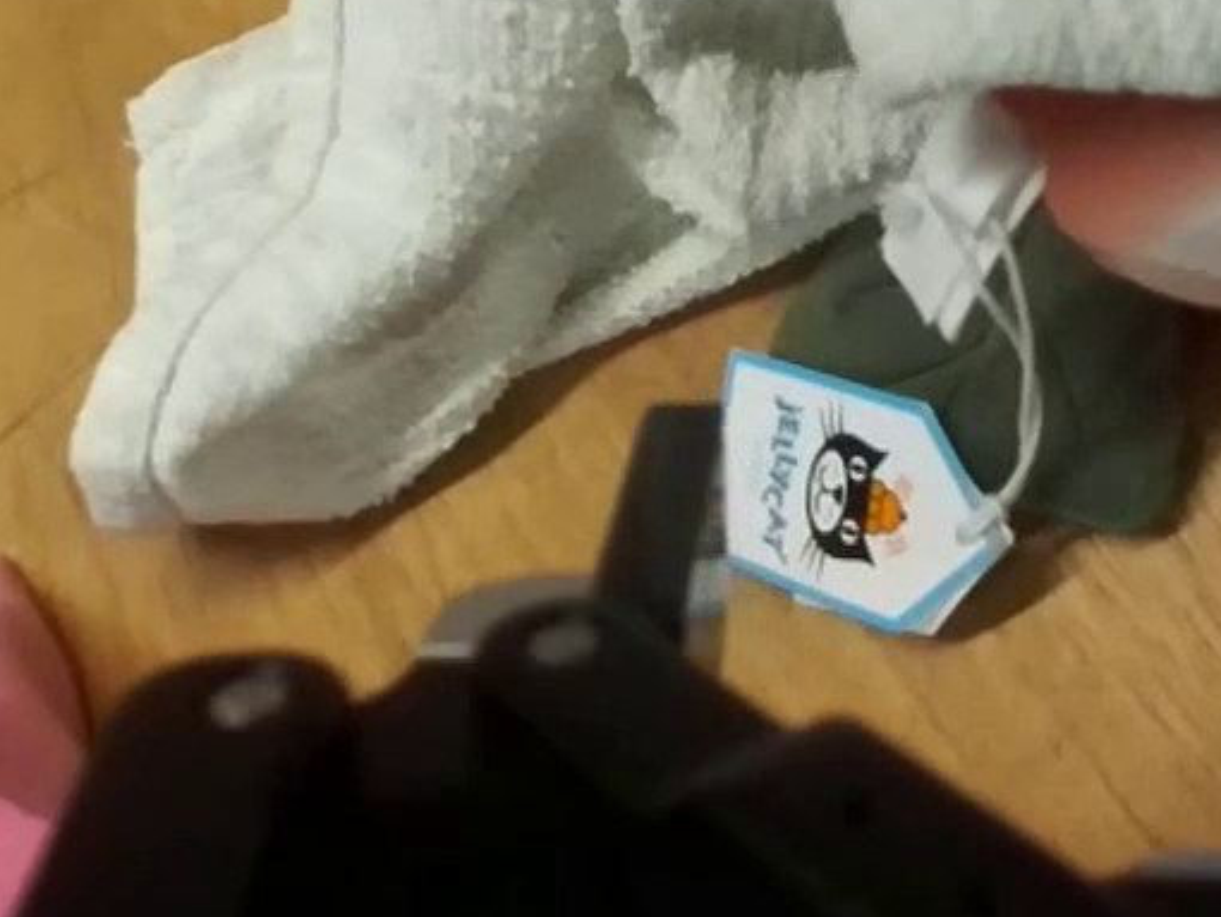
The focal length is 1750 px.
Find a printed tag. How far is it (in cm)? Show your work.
Pixel: (855, 499)
Edge pixels: (823, 606), (887, 393)
Span in the image = sqrt((887 - 823)**2 + (606 - 393)**2) = 222 px
True span ~ 3.3 cm
Depth = focal length * true span / span in the image = 1750 * 3.3 / 222 = 26.0 cm
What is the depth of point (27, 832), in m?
0.303
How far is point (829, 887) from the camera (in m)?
0.085
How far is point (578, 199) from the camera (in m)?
0.270
